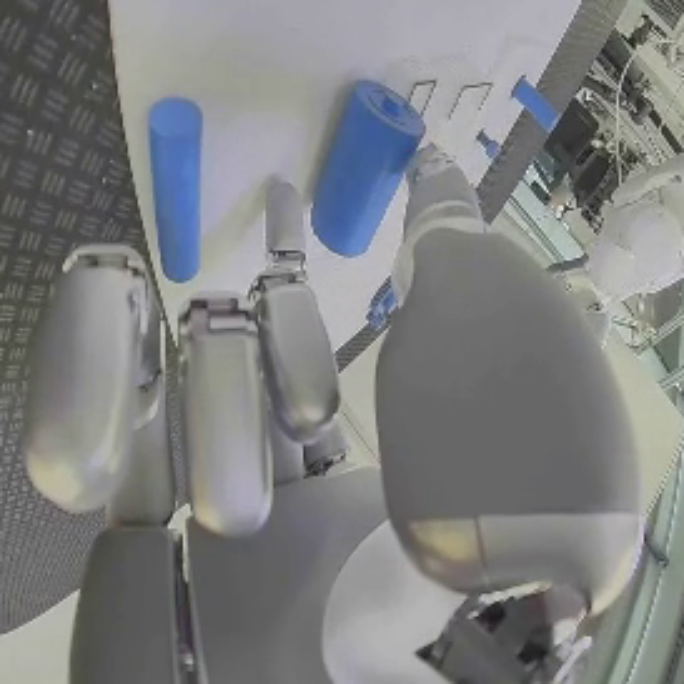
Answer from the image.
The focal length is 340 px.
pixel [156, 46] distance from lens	6.4 cm.
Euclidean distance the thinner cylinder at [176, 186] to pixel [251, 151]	4.0 cm.
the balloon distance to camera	Not in the image.
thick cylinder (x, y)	[369, 164]
